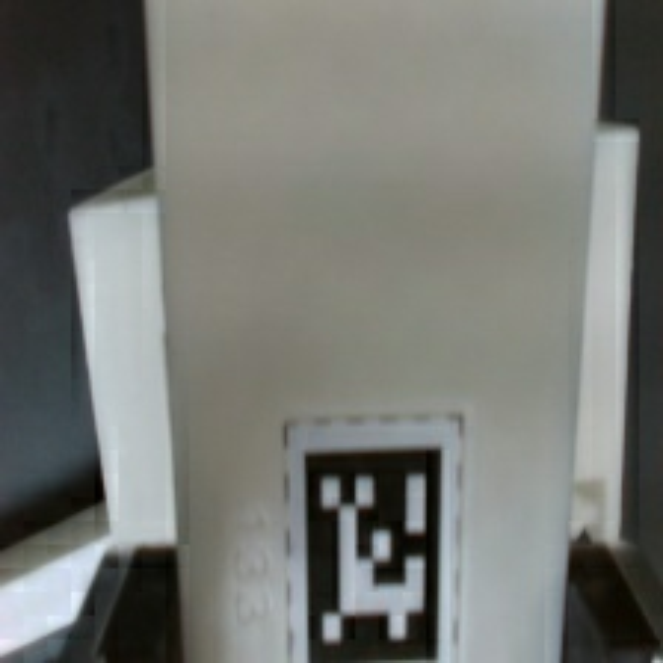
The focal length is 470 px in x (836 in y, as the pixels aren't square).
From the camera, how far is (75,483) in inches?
10.11

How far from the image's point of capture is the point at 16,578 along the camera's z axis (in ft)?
0.804

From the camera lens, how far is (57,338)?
245 mm

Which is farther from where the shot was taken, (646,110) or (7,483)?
(7,483)

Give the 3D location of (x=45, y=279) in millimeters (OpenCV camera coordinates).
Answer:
(-149, -13, 240)

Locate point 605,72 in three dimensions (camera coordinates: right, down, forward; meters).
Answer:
(0.128, -0.068, 0.223)

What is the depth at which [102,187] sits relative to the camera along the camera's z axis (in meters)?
0.233

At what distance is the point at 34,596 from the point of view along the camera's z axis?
0.245 meters

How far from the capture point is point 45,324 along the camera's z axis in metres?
0.244

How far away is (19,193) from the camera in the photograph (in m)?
0.234

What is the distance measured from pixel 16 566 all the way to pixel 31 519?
0.052 ft

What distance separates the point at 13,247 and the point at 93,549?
0.096 m

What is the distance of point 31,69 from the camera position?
0.739ft

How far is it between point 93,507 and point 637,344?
0.291 meters

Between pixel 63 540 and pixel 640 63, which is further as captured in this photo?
pixel 63 540

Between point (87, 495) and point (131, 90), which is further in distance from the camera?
point (87, 495)

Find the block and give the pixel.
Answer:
(356, 267)

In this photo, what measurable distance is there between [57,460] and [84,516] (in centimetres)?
2.3
